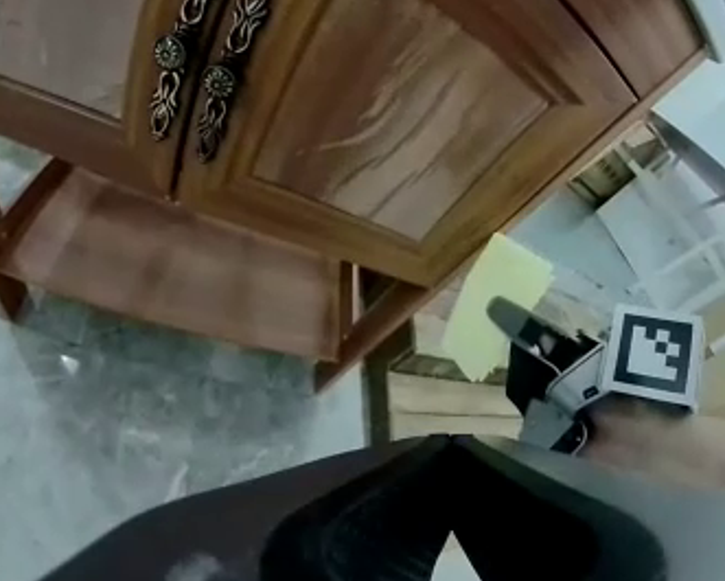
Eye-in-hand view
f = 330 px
**How far away does the point at (x=599, y=376) sit from the point where this was shot in millimeters?**
The distance between the lens and the point at (x=599, y=376) is 188 millimetres.

**Find the depth of the low shelf seen at (x=154, y=253). Use millimeters.**
The photo places the low shelf seen at (x=154, y=253) at a depth of 497 millimetres.

**Give me the depth of the wooden cabinet seen at (x=285, y=47). Use millimeters.**
The distance from the camera to the wooden cabinet seen at (x=285, y=47) comes out to 177 millimetres.

